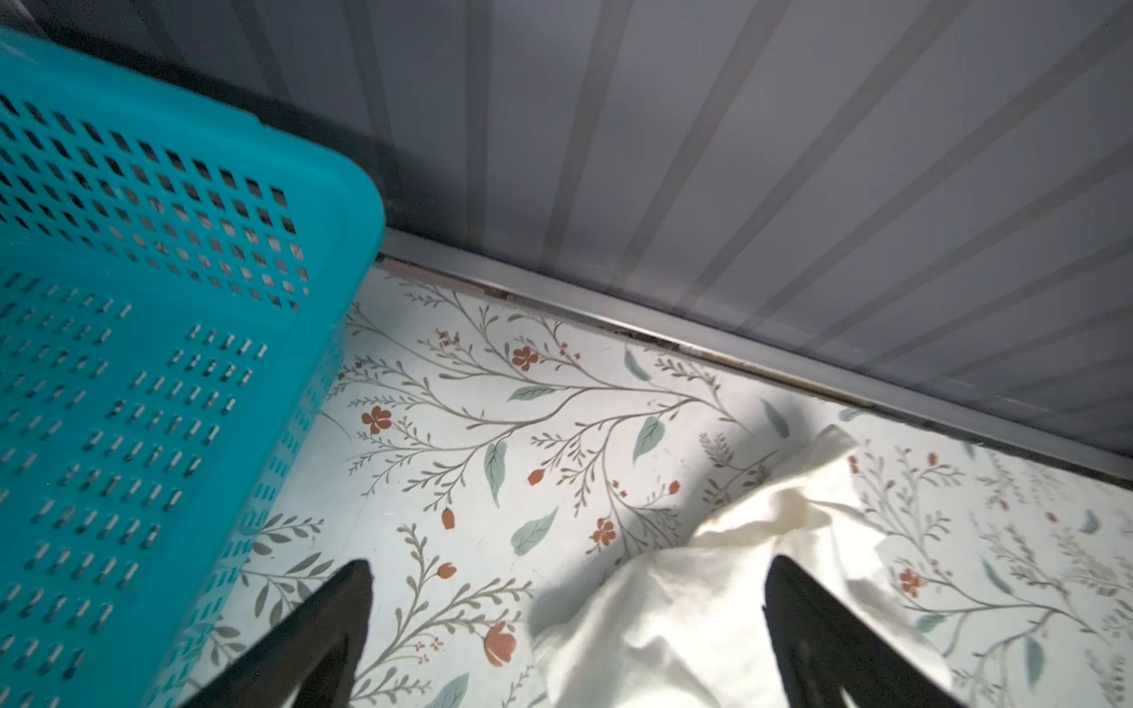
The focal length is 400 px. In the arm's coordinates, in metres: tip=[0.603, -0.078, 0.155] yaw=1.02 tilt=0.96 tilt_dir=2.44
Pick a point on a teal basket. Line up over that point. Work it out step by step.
Teal basket: at (190, 234)
Spot straight below the gripper: (510, 579)
Gap right in the image ~ -0.170 m
Gap up in the image ~ 0.142 m
Image right, in the arm's axes = (cos(yaw), sin(yaw)) = (cos(1.02), sin(1.02)) = (0.523, 0.852)
Image up, in the arm's axes = (-sin(yaw), cos(yaw)) = (-0.852, 0.523)
Move = gap right * image right + gap up * image up = -0.170 * (0.523, 0.852) + 0.142 * (-0.852, 0.523) = (-0.210, -0.071) m
Goal = tip + move = (0.603, -0.078) + (-0.210, -0.071) = (0.393, -0.149) m
Length of the move = sqrt((-0.210)**2 + (-0.071)**2) = 0.222 m
Already lined up (within 0.02 m)? 0.222 >= 0.02, so no
